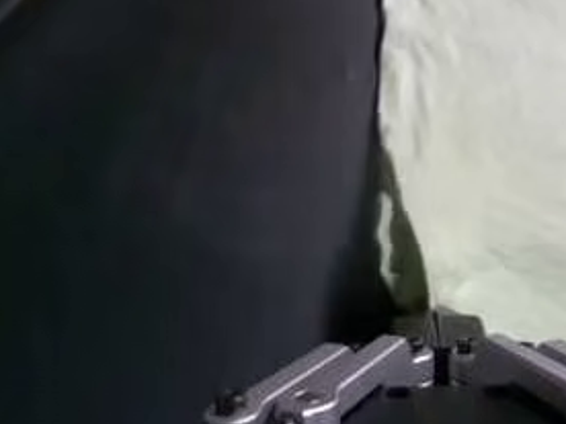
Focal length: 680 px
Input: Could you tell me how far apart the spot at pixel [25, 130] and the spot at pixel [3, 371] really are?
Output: ~4.8 inches
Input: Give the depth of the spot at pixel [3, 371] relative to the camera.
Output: ~9.2 inches
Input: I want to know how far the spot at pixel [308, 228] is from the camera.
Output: ~11.6 inches
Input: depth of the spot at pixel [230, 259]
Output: ~10.9 inches
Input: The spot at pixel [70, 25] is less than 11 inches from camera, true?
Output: no
